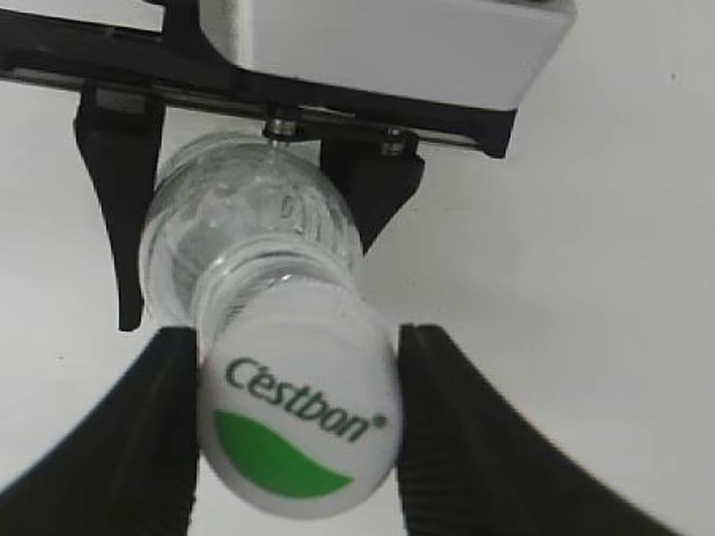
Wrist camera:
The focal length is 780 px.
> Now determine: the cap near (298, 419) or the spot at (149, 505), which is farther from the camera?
cap near (298, 419)
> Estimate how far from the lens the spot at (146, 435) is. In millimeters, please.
87
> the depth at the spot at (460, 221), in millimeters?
318
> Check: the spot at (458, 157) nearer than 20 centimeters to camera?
no
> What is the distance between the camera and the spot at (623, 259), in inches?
13.1
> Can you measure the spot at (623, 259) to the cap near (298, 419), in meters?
0.255
